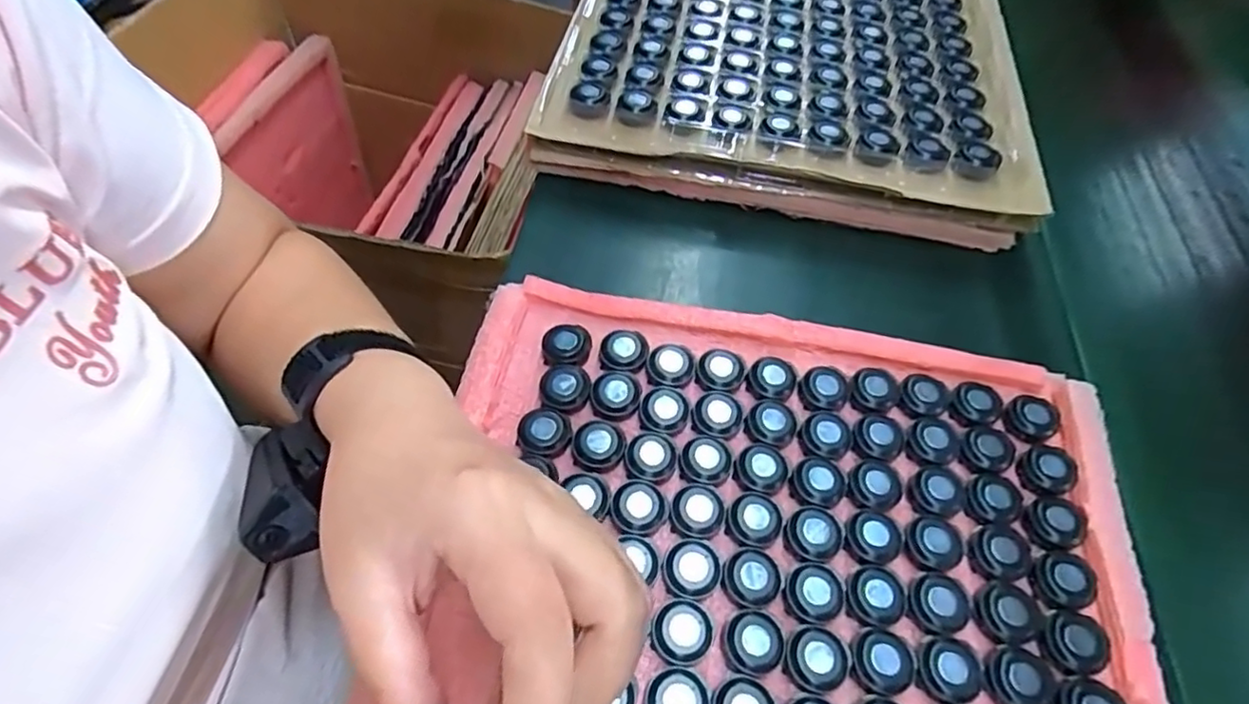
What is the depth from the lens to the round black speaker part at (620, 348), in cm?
39.2
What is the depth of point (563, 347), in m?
0.388
